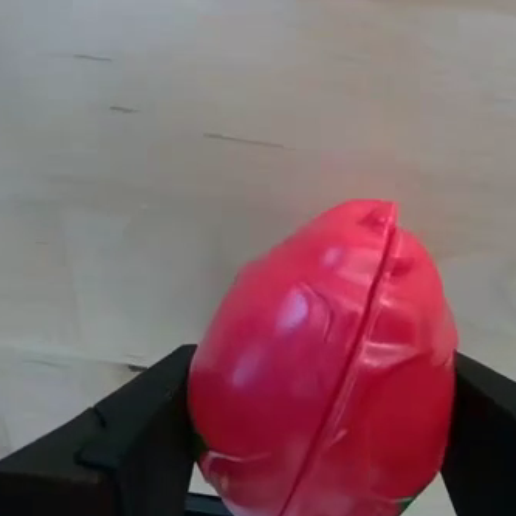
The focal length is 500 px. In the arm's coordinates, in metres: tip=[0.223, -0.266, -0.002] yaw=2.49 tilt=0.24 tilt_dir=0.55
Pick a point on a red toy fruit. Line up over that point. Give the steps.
Red toy fruit: pixel (321, 377)
Going straight down, the gripper lands at: (321, 371)
Error right in the picture ~ -0.001 m
Error up in the picture ~ 0.026 m
Picture right, in the arm's axes = (cos(yaw), sin(yaw)) = (cos(2.49), sin(2.49)) = (-0.795, 0.606)
Picture up, in the arm's axes = (-sin(yaw), cos(yaw)) = (-0.606, -0.795)
Move = error right * picture right + error up * picture up = -0.001 * (-0.795, 0.606) + 0.026 * (-0.606, -0.795) = (-0.015, -0.021) m
Goal = tip + move = (0.223, -0.266) + (-0.015, -0.021) = (0.208, -0.287) m
Length of the move = sqrt((-0.015)**2 + (-0.021)**2) = 0.026 m
Lined up to begin with (within 0.02 m)? 0.026 >= 0.02, so no
